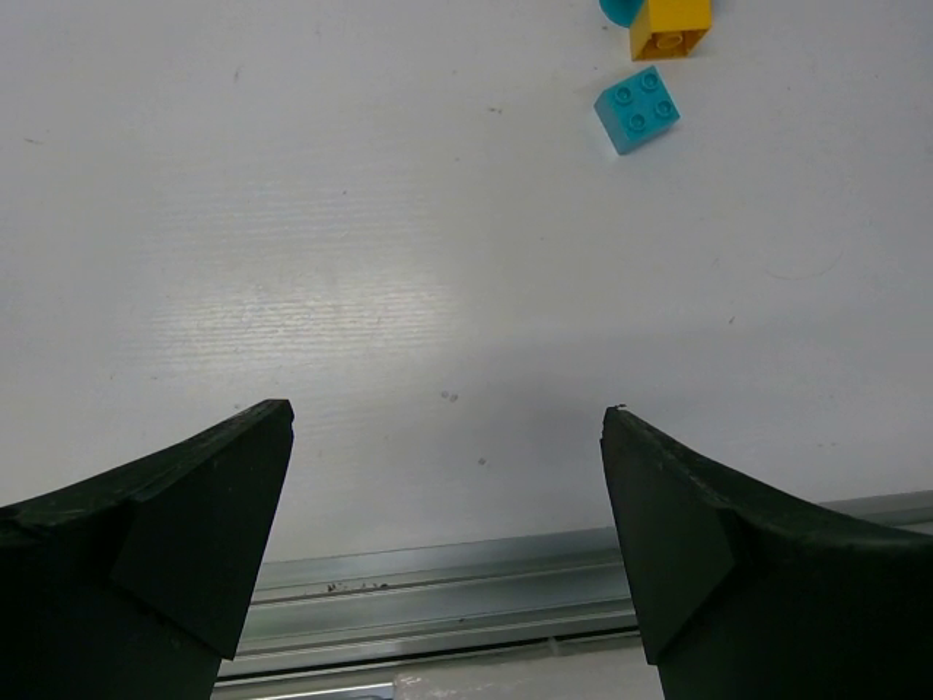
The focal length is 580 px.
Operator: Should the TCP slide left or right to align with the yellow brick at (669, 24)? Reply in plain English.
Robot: Right for the yellow brick at (669, 24).
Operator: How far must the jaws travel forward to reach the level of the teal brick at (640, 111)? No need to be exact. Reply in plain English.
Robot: 21 cm or so.
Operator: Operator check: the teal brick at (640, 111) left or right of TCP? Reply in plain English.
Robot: Looks like right.
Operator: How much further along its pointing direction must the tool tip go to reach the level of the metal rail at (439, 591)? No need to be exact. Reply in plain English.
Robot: It's 2 cm.
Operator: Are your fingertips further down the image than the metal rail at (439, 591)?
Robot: No.
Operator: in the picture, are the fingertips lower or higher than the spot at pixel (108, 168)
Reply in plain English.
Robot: The fingertips are lower in the picture.
